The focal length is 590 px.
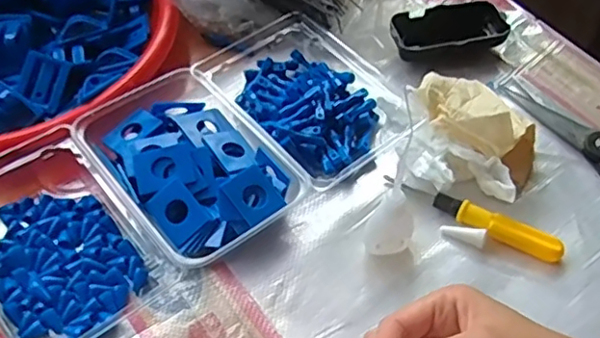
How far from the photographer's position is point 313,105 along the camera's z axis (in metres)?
0.492

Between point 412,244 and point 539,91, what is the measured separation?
0.693 feet

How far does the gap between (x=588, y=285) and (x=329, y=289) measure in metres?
0.190

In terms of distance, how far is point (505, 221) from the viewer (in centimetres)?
42.5

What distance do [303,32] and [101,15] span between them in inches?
7.14

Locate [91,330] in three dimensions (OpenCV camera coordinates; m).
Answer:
(-0.134, 0.107, 0.397)

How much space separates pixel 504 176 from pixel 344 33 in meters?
0.214

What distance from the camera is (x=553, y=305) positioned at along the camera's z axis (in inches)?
15.69

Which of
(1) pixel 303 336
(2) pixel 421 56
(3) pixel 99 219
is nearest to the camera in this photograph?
(1) pixel 303 336

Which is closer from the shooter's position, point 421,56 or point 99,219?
point 99,219

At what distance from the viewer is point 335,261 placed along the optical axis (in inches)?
16.83

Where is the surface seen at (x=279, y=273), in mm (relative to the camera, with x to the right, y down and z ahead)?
(-13, 77, 427)

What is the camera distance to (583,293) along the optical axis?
0.403 m

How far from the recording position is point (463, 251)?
0.428 m

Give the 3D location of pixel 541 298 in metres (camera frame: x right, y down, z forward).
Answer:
(0.174, 0.093, 0.403)

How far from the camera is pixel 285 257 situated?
0.435 meters

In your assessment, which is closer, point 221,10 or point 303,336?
point 303,336

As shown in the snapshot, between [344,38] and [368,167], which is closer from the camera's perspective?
[368,167]

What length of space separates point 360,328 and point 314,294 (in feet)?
0.134

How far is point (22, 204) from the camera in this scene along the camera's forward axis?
0.465 metres

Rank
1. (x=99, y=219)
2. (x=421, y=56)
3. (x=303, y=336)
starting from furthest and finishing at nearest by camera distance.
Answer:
(x=421, y=56) → (x=99, y=219) → (x=303, y=336)

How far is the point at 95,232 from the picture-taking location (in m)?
0.446

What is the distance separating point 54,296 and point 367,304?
0.213 metres
